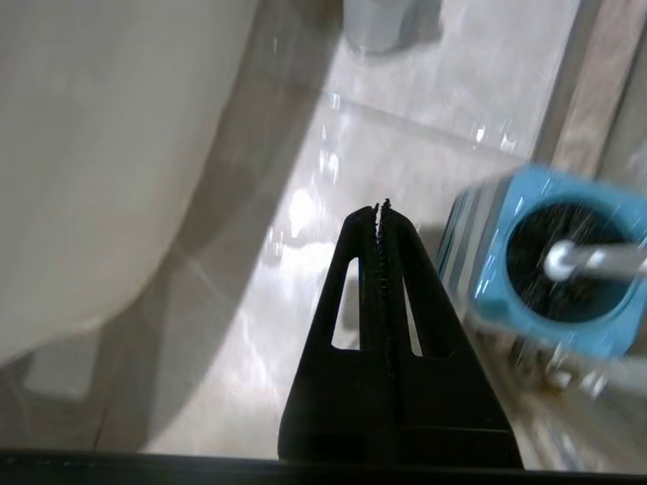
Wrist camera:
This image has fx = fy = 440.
| the spot at (x=599, y=250) depth estimate | 22.3 cm |
| distance from camera to the spot at (x=620, y=67) | 35.9 cm |
| the holder at (x=563, y=263)–the spot at (x=620, y=67) distance | 22.1 cm |
| line length the spot at (x=569, y=55) to the spot at (x=480, y=42) | 8.3 cm |
| point-to-point distance the spot at (x=599, y=250)–the spot at (x=180, y=101) | 30.4 cm |
| camera range to the holder at (x=563, y=263) | 25.3 cm |
| the spot at (x=570, y=348) ↔ the spot at (x=123, y=417) distance | 42.8 cm |
